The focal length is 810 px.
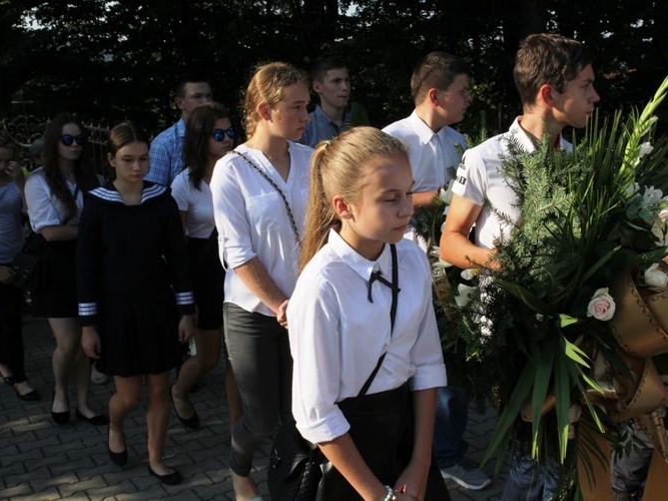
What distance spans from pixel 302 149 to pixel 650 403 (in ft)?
6.12

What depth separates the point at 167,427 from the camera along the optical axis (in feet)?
15.6

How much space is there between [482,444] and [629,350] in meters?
2.30

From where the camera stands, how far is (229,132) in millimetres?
4832

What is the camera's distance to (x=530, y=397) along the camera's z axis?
2696 mm

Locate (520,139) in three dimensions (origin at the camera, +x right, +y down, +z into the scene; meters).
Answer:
(0.73, -0.44, 3.18)

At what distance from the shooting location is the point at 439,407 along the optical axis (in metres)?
4.17

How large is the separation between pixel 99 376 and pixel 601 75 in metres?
7.96

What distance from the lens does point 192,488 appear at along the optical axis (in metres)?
4.34

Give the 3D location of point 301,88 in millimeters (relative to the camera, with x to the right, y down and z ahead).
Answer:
(-138, -696, 3485)

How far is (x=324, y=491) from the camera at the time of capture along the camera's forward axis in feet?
7.63

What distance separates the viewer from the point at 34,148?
6060mm

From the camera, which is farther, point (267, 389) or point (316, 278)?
point (267, 389)

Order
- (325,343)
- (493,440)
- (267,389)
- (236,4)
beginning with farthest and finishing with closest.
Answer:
(236,4), (267,389), (493,440), (325,343)

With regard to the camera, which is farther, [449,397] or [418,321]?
[449,397]

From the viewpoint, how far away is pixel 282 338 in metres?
3.60

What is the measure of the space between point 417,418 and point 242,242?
1.27m

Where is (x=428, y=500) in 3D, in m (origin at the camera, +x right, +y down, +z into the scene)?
(0.29, 0.76, 2.47)

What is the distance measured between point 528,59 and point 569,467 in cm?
159

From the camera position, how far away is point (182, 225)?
448 cm

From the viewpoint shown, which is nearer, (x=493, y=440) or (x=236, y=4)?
(x=493, y=440)

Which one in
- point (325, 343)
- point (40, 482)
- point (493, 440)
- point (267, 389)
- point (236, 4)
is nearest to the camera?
point (325, 343)

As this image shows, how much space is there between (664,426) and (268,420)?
1.64 m
